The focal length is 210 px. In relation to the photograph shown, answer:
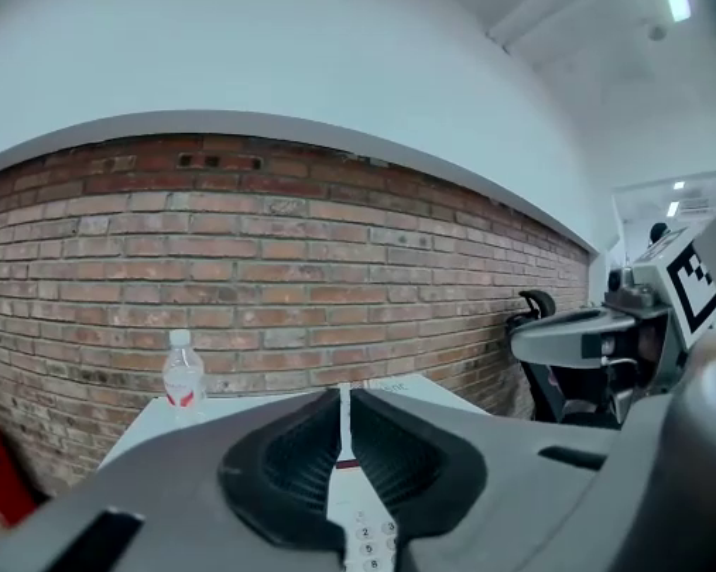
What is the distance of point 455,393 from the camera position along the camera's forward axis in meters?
0.804

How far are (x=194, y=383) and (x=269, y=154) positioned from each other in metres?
0.575

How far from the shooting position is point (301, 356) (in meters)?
0.552

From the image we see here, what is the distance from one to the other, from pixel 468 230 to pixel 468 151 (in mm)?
308

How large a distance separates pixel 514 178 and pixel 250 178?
0.992 meters

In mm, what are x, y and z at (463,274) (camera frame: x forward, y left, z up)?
(799, -416, 44)

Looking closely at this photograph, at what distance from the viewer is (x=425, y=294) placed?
2.359ft

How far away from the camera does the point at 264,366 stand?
1.680 ft

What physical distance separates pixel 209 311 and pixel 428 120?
82.4cm

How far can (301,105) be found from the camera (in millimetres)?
395

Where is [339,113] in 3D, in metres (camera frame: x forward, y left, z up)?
(0.434, 0.038, 0.419)

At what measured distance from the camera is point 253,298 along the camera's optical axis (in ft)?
1.644

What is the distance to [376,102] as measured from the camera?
1.555 ft

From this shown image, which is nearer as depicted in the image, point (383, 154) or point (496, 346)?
point (383, 154)

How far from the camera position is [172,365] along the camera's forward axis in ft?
0.837

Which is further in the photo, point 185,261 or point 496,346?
point 496,346

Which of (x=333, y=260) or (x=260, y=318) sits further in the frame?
(x=333, y=260)

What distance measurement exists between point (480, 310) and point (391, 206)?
576 millimetres

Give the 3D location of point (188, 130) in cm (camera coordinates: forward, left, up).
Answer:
(36.4, 41.1, 39.0)

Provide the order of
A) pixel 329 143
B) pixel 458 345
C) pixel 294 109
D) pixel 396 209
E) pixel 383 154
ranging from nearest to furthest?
pixel 294 109 → pixel 329 143 → pixel 383 154 → pixel 396 209 → pixel 458 345

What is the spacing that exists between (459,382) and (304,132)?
1.025 m

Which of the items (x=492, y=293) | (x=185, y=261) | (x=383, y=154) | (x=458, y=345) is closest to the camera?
(x=185, y=261)

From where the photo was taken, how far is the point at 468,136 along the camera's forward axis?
62.1 centimetres
